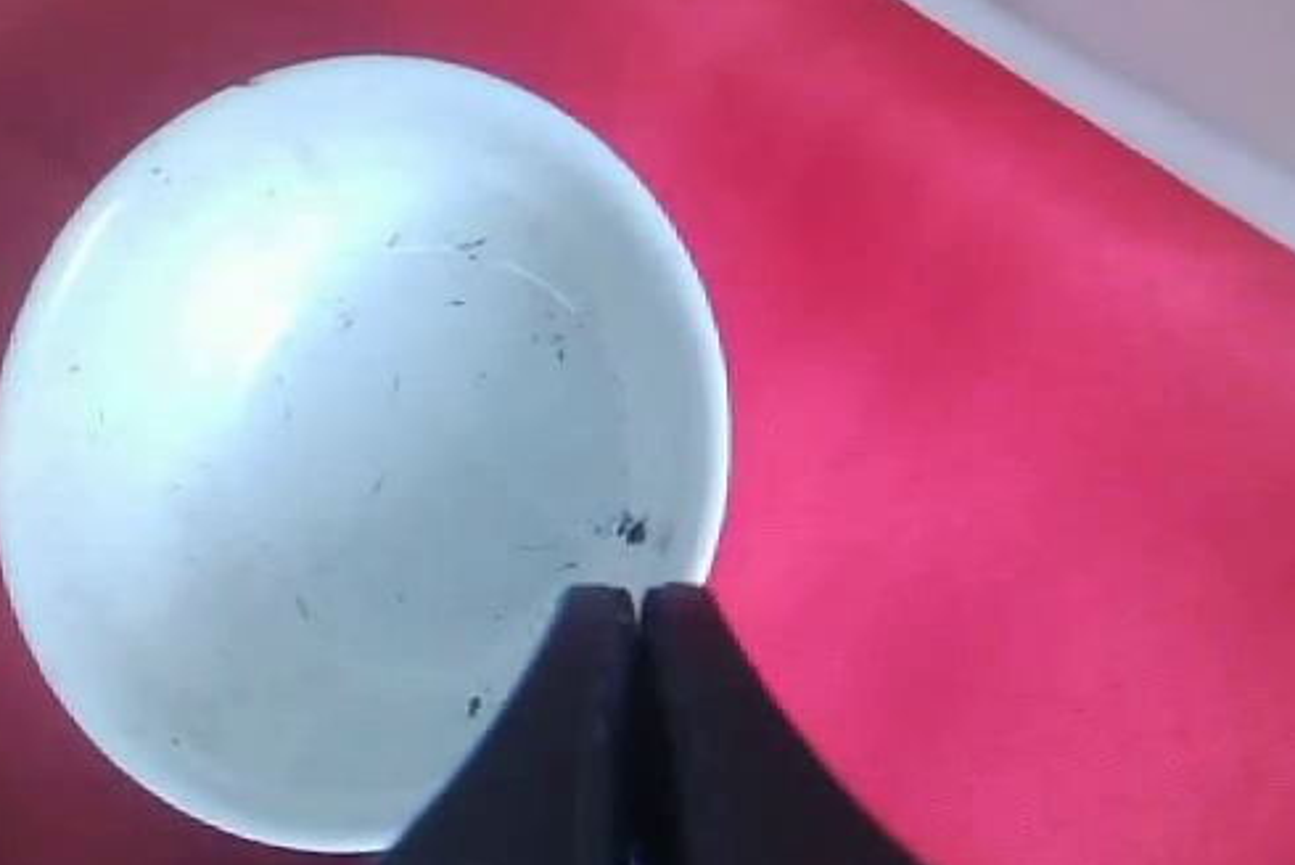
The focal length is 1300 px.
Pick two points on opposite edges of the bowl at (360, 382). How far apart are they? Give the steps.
Actual size ≈ 12.7 cm
Opposite edges: (47, 679), (636, 180)
Size in the image = √((636 − 47)² + (679 − 180)²) = 772 px
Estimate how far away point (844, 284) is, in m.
0.245
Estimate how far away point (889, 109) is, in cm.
24.7
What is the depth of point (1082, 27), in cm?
22.9
